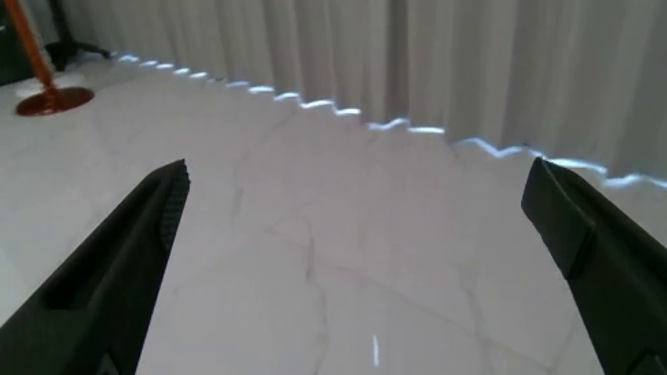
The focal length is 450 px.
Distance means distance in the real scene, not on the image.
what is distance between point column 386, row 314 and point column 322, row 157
Close to 69 centimetres.
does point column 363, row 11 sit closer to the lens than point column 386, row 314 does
No.
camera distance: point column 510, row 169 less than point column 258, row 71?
Yes.
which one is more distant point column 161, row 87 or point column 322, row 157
I'd go with point column 161, row 87.
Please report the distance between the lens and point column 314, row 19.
169 centimetres or so.
